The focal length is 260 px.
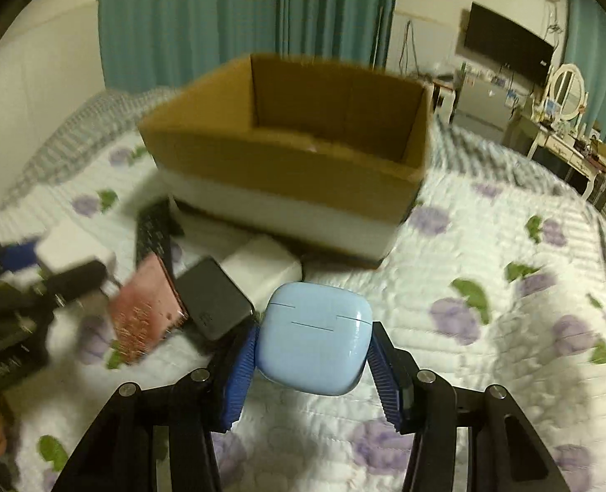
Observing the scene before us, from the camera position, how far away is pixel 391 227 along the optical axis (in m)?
0.16

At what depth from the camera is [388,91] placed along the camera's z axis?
0.23 m

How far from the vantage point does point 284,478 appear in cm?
10.3

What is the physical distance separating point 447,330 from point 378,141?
233 millimetres

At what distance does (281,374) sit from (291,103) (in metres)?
0.31

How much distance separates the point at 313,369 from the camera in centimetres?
9.6

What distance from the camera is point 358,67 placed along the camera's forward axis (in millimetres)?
228

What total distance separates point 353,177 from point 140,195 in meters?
0.26

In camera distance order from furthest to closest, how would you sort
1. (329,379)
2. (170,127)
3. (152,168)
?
(152,168)
(170,127)
(329,379)

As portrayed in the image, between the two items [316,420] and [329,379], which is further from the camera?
[316,420]

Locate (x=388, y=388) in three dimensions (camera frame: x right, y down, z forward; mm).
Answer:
(29, 48, 74)

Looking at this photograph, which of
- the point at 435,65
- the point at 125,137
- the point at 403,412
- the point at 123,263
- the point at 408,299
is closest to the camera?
the point at 403,412

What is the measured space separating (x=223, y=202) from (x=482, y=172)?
326mm

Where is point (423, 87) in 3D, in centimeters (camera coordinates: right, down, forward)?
(12.6, -17.2, 21.2)

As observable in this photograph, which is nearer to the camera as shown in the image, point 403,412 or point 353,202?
point 403,412

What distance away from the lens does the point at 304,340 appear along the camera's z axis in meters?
0.10

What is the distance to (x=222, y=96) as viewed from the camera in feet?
0.81

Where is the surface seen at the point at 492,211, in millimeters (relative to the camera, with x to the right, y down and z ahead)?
(223, -44, 241)

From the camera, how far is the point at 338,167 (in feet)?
0.44

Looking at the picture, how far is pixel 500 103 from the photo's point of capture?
110.1 cm

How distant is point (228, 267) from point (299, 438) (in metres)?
0.14

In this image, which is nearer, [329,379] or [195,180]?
[329,379]

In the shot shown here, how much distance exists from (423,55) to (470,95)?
1.799 feet
